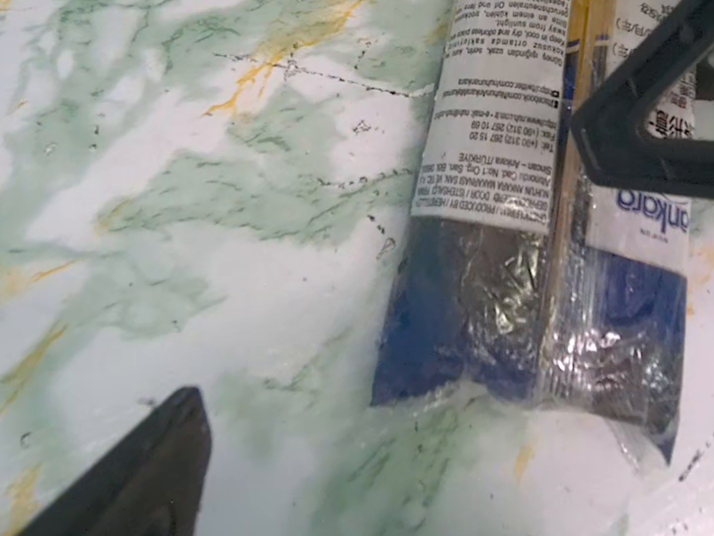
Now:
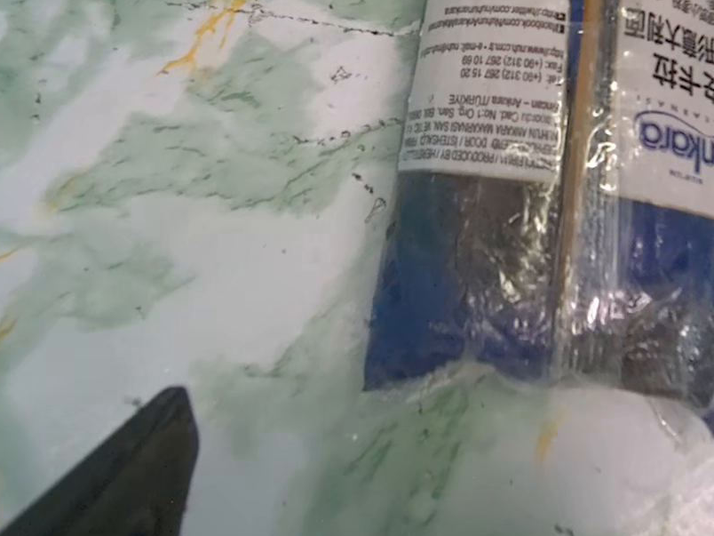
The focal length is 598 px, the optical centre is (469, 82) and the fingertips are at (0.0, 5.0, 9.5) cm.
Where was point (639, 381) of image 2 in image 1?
[607, 407]
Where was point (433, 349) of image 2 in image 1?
[436, 370]
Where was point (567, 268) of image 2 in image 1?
[551, 307]
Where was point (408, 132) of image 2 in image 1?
[422, 182]
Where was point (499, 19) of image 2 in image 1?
[504, 92]
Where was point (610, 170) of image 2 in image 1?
[591, 225]
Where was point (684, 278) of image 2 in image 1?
[648, 322]
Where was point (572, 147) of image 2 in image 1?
[560, 204]
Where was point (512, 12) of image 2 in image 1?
[515, 87]
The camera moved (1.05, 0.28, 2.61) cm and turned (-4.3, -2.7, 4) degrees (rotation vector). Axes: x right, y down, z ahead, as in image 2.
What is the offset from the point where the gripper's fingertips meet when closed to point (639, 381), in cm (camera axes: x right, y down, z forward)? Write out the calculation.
Same point in image 1: (607, 407)
Lens distortion: small, but non-square pixels can throw off triangulation
Depth by eye ≈ 12.4 cm
Right of the camera ≈ 3.5 cm
Down from the camera ≈ 5.8 cm
Offset = (right, down, depth) − fingertips = (3.5, 5.8, 12.4) − (0.0, 5.0, 9.5) = (3.5, 0.8, 2.9) cm
Between the fingers? no
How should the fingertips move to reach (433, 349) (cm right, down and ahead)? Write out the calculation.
Same point in image 1: (436, 370)
Lens distortion: small
Without the rotation = (436, 370) rotated by (4.3, 2.7, -4) degrees = (483, 317)
Shift in x = 483 − 433 = 50 px
Pixels from centre = 483 − 469 = 14 px
Depth = (focal length × move right − pixels from centre × move ahead) / shift = (598 × 1.05 − 14 × 2.61) / 50 = (627.9 − 36.54) / 50 = 591.36 / 50 = 11.8 cm
Right of the camera ≈ -0.7 cm
Down from the camera ≈ 4.9 cm
Offset = (right, down, depth) − fingertips = (-0.7, 4.9, 11.8) − (0.0, 5.0, 9.5) = (-0.7, -0.1, 2.3) cm
Between the fingers? no
